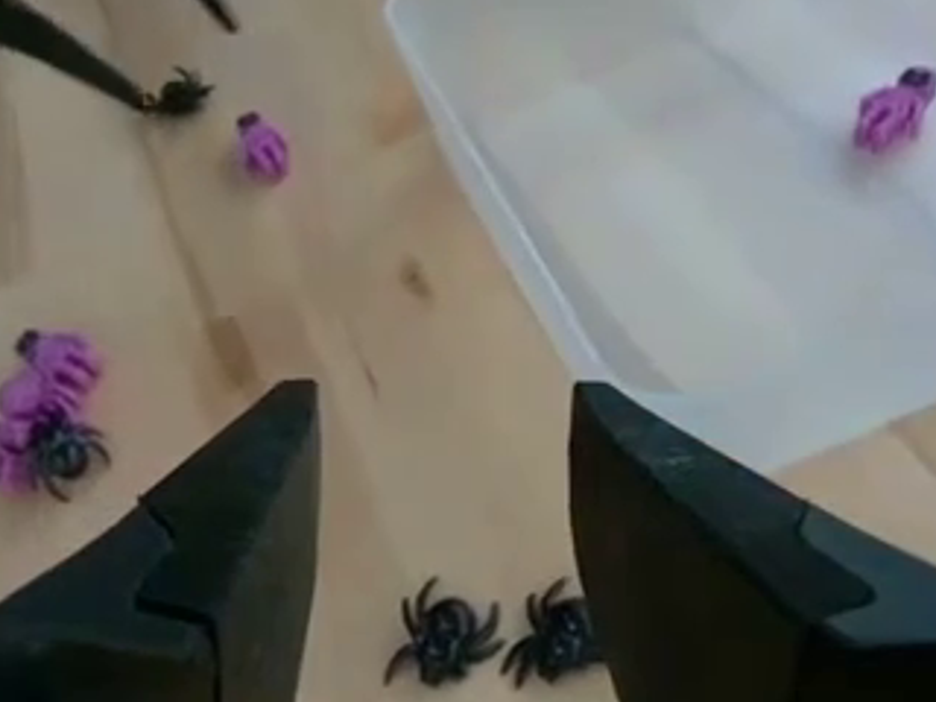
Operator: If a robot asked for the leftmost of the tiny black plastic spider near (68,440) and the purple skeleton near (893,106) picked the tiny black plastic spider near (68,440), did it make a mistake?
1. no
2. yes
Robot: 1
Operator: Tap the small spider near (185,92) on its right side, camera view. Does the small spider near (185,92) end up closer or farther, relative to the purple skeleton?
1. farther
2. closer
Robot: 1
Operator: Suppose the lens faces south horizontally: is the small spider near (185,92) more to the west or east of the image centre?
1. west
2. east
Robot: 2
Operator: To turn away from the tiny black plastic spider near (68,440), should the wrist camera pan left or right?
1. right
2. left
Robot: 1
